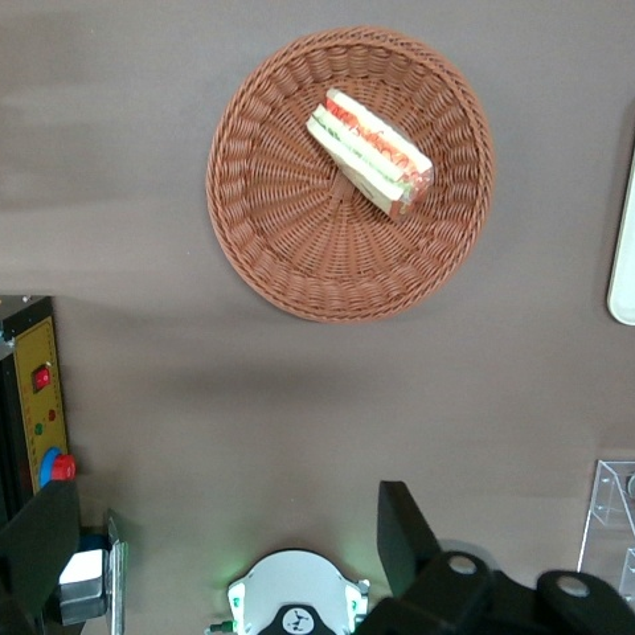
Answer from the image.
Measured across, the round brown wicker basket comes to 292 millimeters.
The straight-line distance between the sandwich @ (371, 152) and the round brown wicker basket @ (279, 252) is 160 millimeters.
